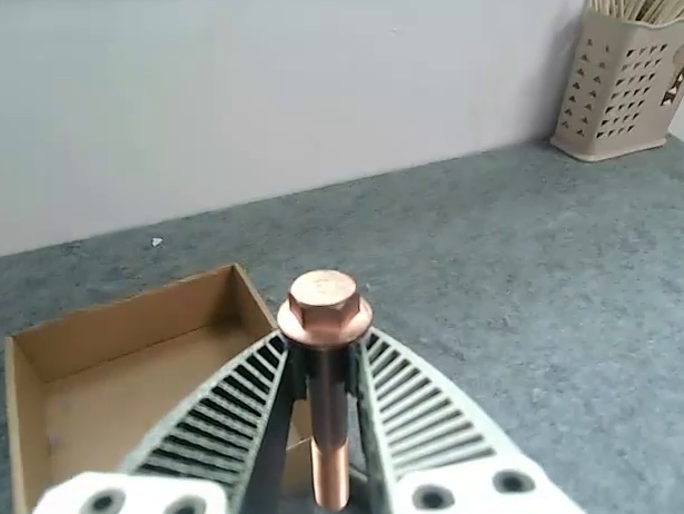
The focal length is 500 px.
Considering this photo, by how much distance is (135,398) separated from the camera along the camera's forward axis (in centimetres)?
33.7

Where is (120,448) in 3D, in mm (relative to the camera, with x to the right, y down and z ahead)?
(-136, 118, 308)

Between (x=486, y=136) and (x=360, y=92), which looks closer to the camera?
(x=360, y=92)

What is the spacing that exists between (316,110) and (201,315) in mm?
238

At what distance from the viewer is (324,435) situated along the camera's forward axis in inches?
5.30

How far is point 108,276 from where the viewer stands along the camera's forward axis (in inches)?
16.99

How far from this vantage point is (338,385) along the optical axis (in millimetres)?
125

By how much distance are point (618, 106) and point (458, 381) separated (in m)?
0.409

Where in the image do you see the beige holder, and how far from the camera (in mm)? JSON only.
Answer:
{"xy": [628, 79], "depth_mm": 555}

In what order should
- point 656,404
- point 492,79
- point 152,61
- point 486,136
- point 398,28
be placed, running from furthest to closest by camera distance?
point 486,136
point 492,79
point 398,28
point 152,61
point 656,404

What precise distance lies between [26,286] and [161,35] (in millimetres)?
235

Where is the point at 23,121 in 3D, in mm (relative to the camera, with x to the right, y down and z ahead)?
(-250, -106, 395)

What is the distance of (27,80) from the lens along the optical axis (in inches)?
14.92

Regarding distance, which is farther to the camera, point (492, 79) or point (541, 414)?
point (492, 79)

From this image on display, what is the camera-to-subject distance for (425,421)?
0.092 metres

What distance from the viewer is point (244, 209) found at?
1.691 ft

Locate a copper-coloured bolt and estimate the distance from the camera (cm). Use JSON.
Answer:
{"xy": [325, 313], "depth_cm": 11.5}

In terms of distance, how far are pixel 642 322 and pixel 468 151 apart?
0.962 ft

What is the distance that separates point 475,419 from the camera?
0.297 ft
